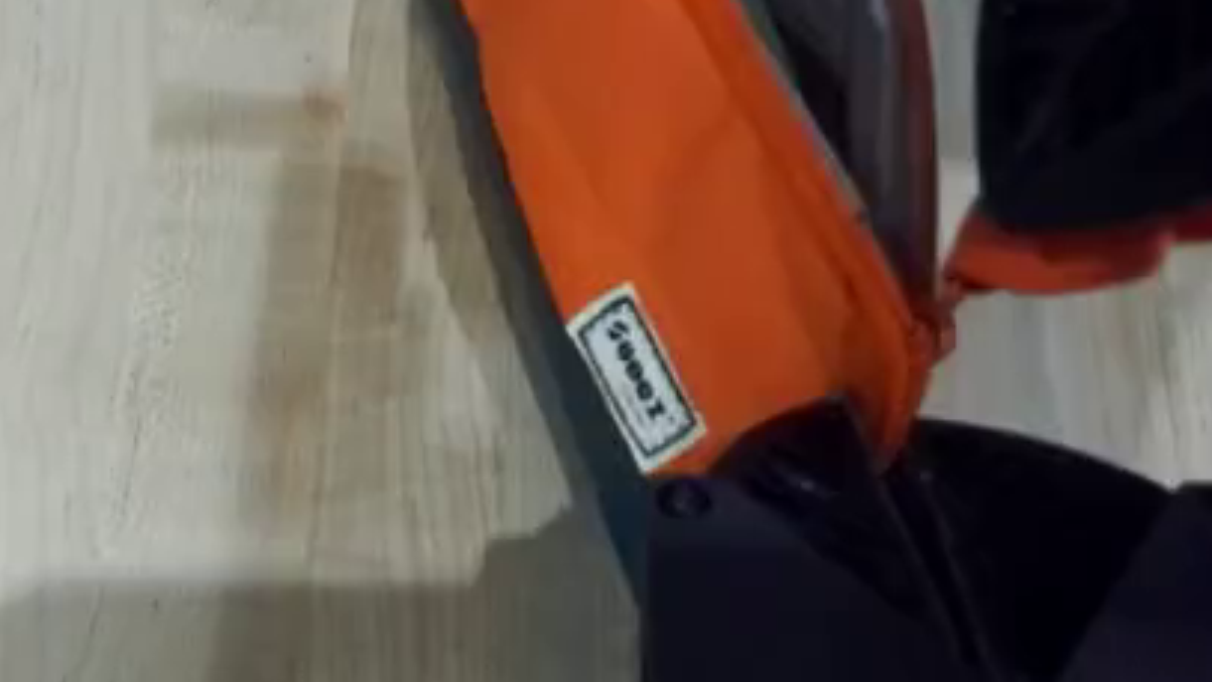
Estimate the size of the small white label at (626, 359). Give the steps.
True size ≈ 3.4 cm
Edge pixels: (596, 301), (676, 454)
Apparent size = √((676 − 596)² + (454 − 301)²) = 173 px
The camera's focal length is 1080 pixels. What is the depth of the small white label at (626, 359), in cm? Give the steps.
Depth = focal length × true size ÷ apparent size = 1080 × 3.4 ÷ 173 = 21.2 cm
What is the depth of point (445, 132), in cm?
29.3
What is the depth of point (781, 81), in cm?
18.9
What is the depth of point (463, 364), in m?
0.28
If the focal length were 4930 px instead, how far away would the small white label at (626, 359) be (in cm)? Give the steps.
Depth = focal length × true size ÷ apparent size = 4930 × 3.4 ÷ 173 = 96.9 cm
